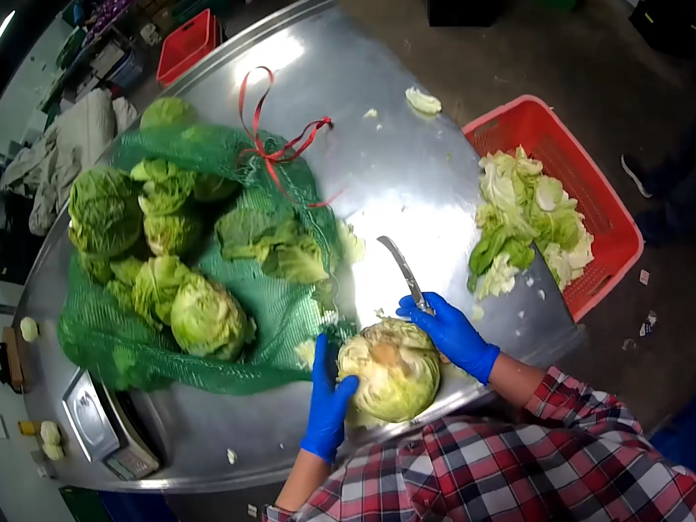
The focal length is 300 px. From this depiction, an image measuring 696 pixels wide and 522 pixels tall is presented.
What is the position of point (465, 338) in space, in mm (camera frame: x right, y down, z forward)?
(144, 97, 347)

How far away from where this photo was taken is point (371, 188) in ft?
1.766

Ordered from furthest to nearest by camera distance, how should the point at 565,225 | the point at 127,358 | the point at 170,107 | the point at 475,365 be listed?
the point at 565,225
the point at 170,107
the point at 127,358
the point at 475,365

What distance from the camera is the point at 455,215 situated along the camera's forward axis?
493 millimetres

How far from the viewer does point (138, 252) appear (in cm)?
52.7

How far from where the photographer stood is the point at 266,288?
536 mm

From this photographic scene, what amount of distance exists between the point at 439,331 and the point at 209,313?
349mm

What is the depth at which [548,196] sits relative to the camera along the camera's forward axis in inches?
30.64

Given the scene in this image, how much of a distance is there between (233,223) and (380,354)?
14.97 inches

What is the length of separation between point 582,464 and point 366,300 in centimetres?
40.7

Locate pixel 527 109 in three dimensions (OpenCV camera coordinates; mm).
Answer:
(508, -442, 684)

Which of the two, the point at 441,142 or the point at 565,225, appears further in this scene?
the point at 565,225

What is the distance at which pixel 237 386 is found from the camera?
1.475 feet

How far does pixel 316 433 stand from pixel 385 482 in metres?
0.158

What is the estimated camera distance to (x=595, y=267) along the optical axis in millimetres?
715

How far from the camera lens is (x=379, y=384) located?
1.121 feet

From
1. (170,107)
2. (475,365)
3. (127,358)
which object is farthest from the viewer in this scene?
(170,107)

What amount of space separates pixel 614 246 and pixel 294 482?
0.971m

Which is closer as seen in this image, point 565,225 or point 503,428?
point 503,428

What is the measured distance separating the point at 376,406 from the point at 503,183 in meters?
0.426

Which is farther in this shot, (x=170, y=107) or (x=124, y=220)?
(x=170, y=107)

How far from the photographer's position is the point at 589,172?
2.028ft

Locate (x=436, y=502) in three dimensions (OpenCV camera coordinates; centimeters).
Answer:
(6.4, 19.0, 17.4)
